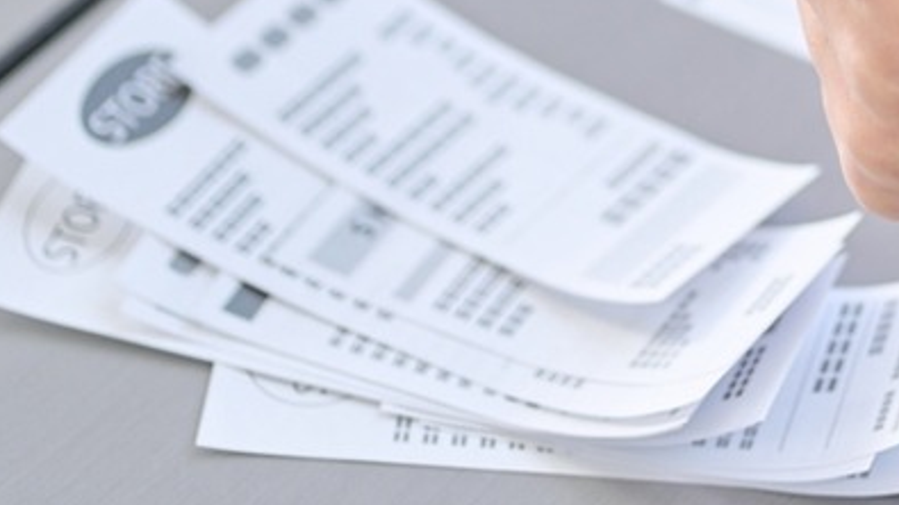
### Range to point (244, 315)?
75.8 cm.

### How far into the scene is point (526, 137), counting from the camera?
Estimated at 79.5 cm.

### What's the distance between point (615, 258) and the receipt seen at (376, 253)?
I get 5.0 cm.

